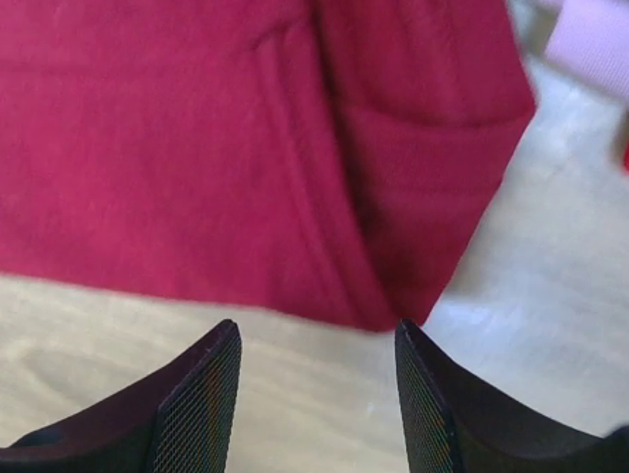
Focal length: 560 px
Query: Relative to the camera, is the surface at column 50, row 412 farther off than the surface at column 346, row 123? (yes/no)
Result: yes
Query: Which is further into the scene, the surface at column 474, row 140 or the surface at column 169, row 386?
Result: the surface at column 474, row 140
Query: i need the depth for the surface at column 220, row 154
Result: 6.4 inches
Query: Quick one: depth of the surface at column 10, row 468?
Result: 1.9 inches
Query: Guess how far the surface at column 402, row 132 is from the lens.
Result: 5.9 inches
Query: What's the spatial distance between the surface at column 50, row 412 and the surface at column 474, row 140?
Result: 7.5 inches
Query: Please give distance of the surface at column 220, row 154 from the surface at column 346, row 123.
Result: 1.5 inches
